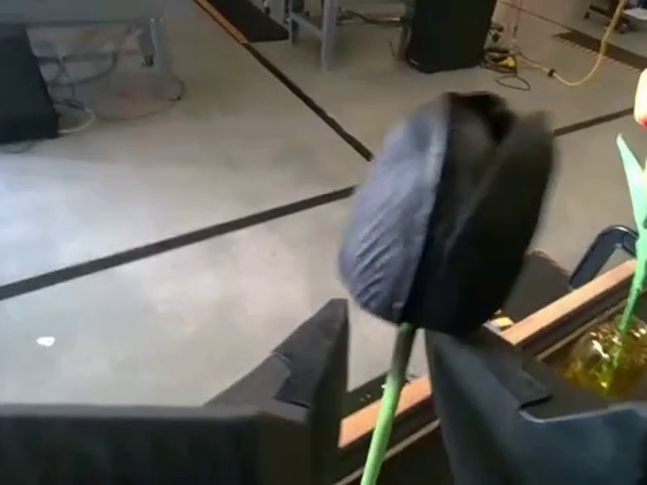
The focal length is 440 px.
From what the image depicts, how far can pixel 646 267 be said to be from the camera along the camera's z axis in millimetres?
300

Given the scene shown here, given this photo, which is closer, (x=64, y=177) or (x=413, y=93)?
(x=64, y=177)

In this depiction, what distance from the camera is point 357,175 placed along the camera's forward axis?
229.7 cm

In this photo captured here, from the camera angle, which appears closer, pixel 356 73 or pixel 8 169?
pixel 8 169

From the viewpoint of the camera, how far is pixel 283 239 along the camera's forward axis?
1.890 meters

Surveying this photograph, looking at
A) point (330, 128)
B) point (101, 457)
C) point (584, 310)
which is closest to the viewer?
point (101, 457)

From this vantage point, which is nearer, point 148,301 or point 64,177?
point 148,301

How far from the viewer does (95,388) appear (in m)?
1.348

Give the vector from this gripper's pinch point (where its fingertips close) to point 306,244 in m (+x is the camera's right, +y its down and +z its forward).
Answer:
(-0.085, -0.011, 1.769)

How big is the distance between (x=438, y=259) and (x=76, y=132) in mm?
2782

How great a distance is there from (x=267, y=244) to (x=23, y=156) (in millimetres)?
1360

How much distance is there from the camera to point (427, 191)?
0.239ft

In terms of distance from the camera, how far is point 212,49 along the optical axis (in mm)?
3445

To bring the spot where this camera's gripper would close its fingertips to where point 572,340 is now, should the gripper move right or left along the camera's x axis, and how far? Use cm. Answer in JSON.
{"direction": "right", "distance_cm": 27.7}

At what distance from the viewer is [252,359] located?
1450mm

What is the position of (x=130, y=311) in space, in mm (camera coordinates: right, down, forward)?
(-673, 244, 1568)

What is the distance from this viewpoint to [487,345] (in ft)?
0.249

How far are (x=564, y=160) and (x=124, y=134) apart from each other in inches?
100.67

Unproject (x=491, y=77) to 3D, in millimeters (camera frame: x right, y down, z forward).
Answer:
(1356, -1331, 3433)

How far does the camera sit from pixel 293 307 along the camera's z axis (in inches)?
63.75

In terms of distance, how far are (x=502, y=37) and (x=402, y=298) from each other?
4705mm

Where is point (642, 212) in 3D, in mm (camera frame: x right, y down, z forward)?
(220, -21, 285)

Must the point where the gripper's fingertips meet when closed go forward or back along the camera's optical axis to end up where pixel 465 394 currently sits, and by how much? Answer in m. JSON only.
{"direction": "back", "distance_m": 0.033}

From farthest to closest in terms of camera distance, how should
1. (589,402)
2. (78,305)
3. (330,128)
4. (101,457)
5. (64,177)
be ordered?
(330,128) > (64,177) > (78,305) > (589,402) > (101,457)

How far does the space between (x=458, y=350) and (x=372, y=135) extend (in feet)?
8.713

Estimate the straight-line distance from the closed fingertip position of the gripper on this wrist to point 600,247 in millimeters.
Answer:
660

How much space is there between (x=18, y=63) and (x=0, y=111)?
259 millimetres
